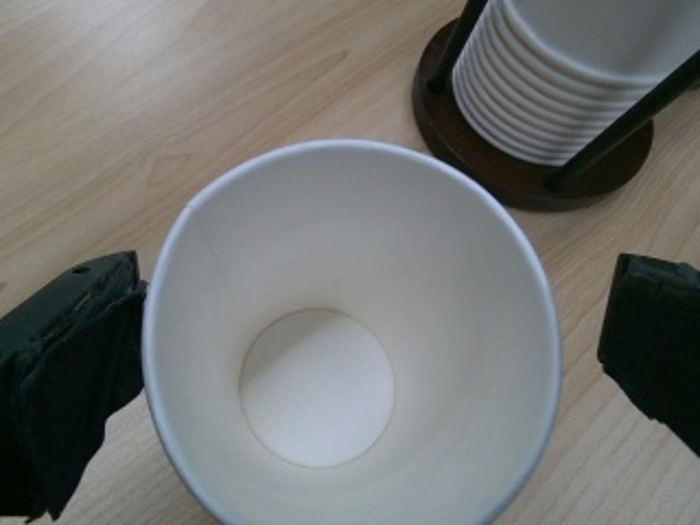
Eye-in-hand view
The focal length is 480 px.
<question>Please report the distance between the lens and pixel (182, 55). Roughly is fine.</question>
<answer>21 cm.</answer>
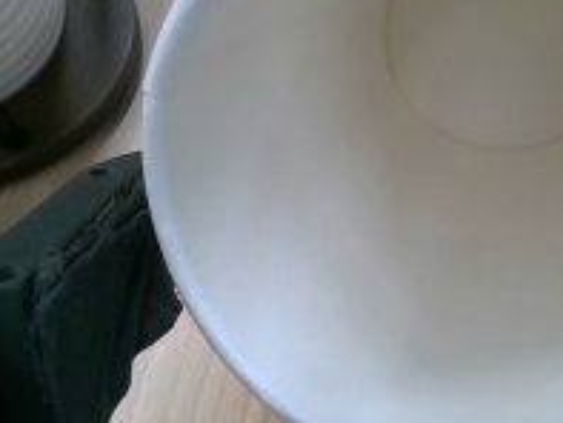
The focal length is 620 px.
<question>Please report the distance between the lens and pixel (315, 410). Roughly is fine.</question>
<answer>7 cm.</answer>
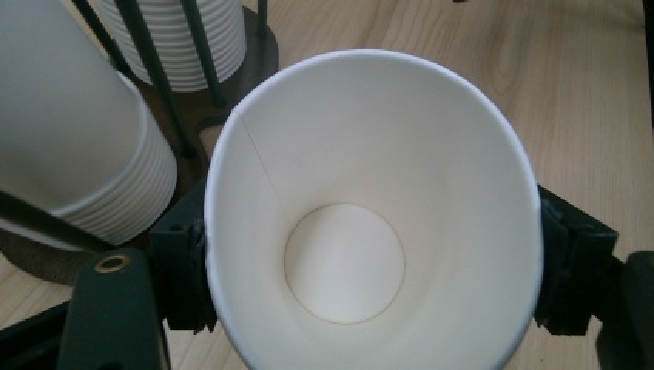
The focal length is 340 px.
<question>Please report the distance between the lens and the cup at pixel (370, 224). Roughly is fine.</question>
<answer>13 cm.</answer>
